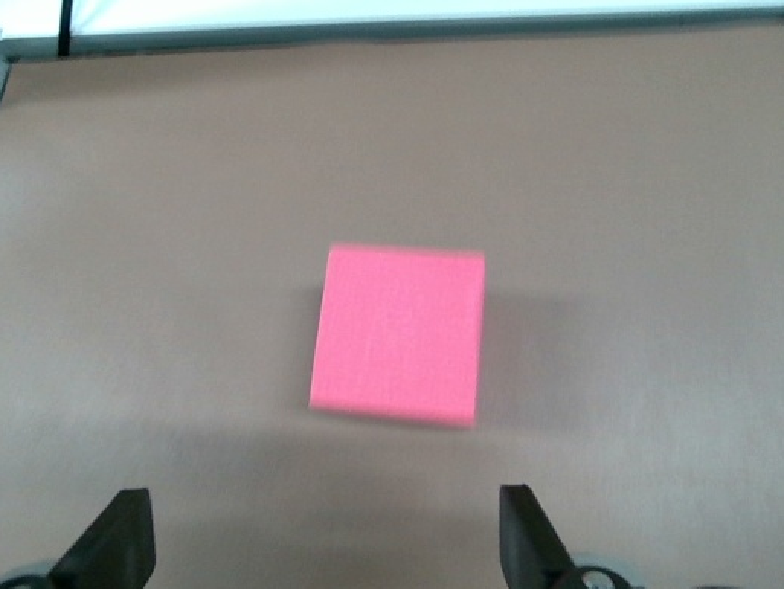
gripper aperture needed for the red foam cube @ (398, 333) (m)? Answer in JSON.
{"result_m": 0.060}

What's the z-distance of the red foam cube @ (398, 333) from the camera (m)? Answer in JSON.
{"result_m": 0.214}

